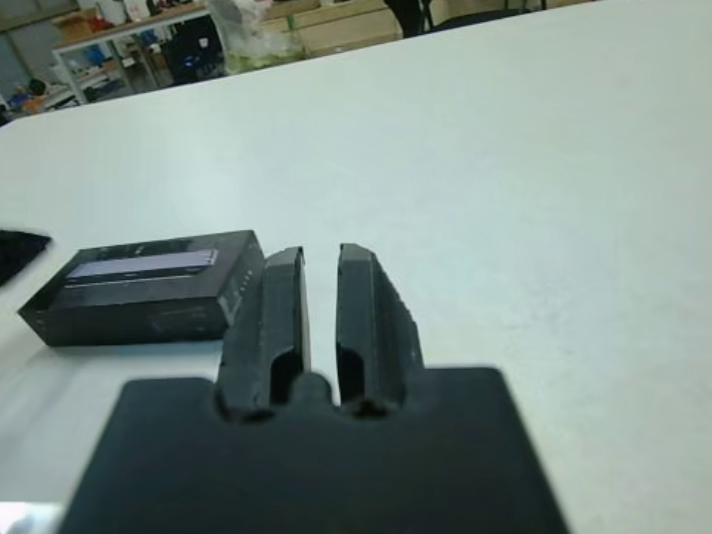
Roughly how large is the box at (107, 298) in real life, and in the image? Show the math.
Physical span: about 11.4 cm
Edges: (20, 308), (244, 283)
Span in pixels = sqrt((244 - 20)^2 + (308 - 283)^2) = 225 px
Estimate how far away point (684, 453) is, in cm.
12.0
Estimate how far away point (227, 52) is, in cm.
230.5
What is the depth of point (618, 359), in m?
0.148
